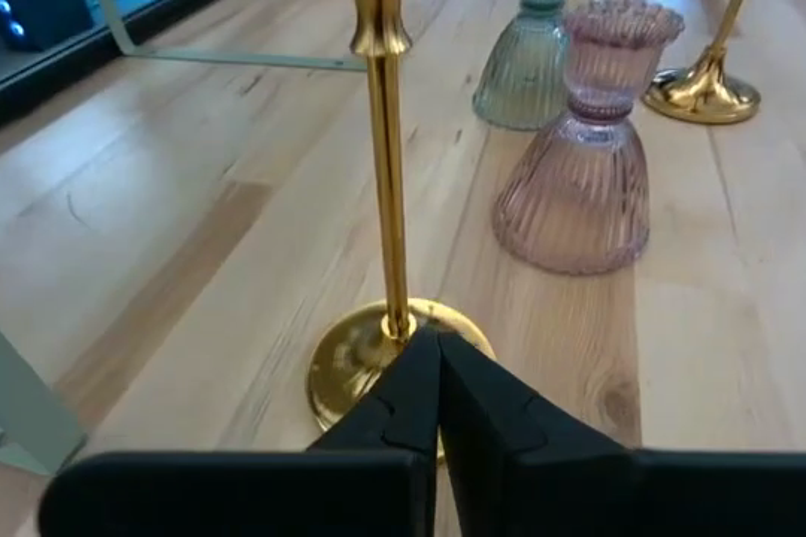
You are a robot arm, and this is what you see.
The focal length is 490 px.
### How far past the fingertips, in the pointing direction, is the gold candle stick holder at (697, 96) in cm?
21.5 cm.

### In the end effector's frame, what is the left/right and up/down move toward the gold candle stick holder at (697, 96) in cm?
17.4 cm right and 5.8 cm up.

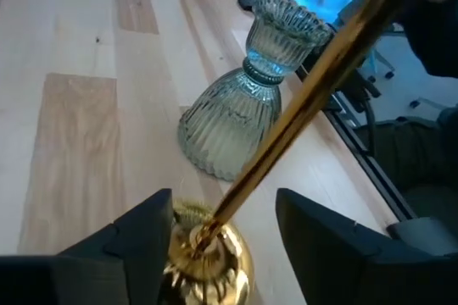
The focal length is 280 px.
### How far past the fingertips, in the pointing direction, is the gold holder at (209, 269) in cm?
0.6 cm.

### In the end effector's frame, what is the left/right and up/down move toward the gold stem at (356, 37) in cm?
1.5 cm right and 5.8 cm up.

